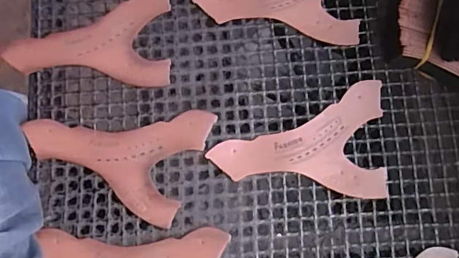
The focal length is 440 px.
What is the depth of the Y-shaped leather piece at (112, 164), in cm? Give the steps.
Endpoints: (21, 128), (212, 128)
Actual span ≈ 22.9 cm
Span in the image = 212 - 21 = 191 px
Distance = focal length * actual span / span in the image = 440 * 22.9 / 191 = 52.8 cm
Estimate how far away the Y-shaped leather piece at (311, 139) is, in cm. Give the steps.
Endpoints: (229, 177), (384, 167)
Actual span ≈ 18.5 cm
Span in the image = sqrt((384 - 229)^2 + (177 - 167)^2) = 155 px
Distance = focal length * actual span / span in the image = 440 * 18.5 / 155 = 52.5 cm
